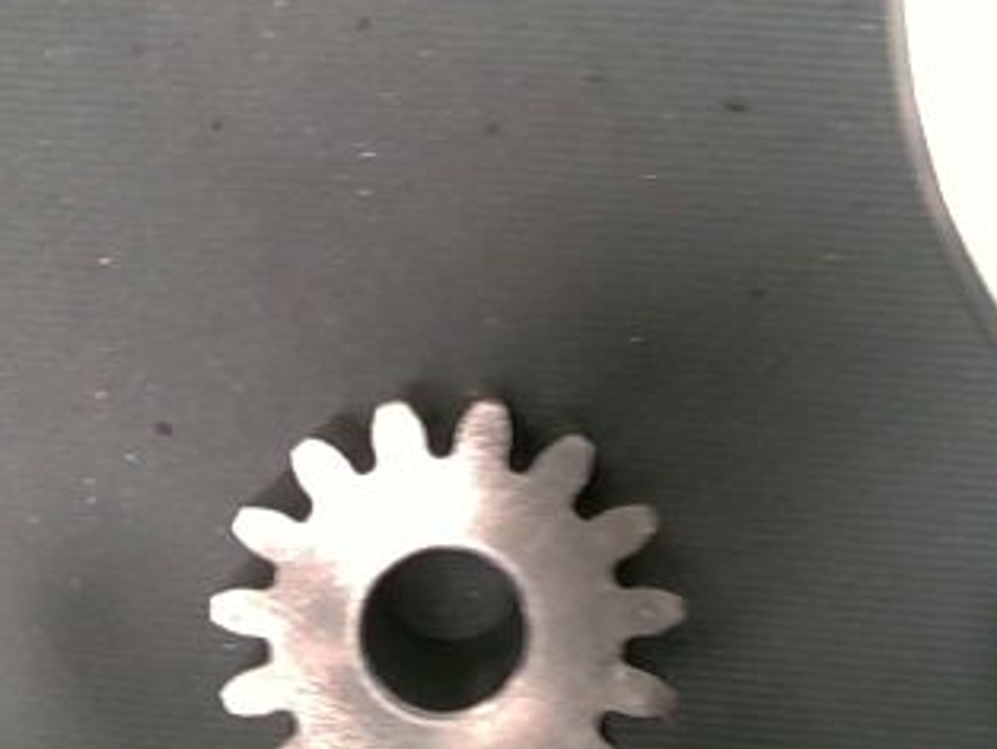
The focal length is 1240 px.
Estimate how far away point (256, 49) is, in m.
0.130
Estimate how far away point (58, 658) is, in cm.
13.6
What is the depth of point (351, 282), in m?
0.131
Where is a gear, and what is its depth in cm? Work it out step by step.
Location: (399, 511)
Opposite edges: (234, 631), (657, 631)
Size in pixels = 657 - 234 = 423 px
Actual size: about 3.7 cm
Distance from the camera = focal length * actual size / size in pixels = 1240 * 3.7 / 423 = 10.8 cm
